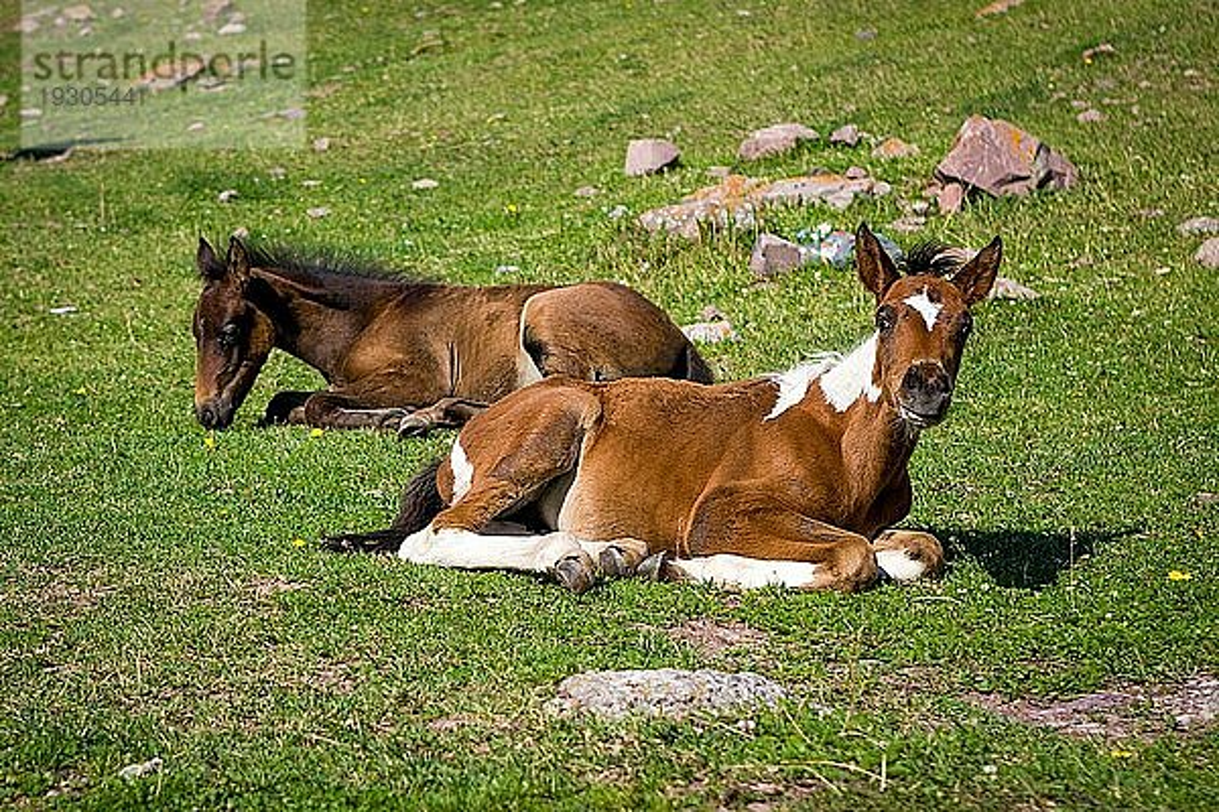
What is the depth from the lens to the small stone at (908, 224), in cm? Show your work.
Edges: (892, 222), (924, 225)
Physical span across the line of sight ≈ 32.1 cm
Span in pixels = √((924 − 892)² + (225 − 222)²) = 32 px
Focal length ≈ 1750 px
Depth = focal length × physical span / span in pixels = 1750 × 32.1 / 32 = 1755.5 cm
